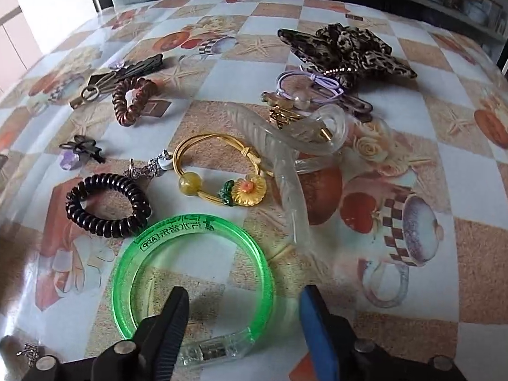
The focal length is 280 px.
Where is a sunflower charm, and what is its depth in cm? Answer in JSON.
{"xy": [249, 192], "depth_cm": 14.5}
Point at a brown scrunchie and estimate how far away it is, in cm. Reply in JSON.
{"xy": [128, 114], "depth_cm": 18.1}
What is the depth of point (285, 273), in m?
0.134
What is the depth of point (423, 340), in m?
0.110
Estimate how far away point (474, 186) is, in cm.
14.6
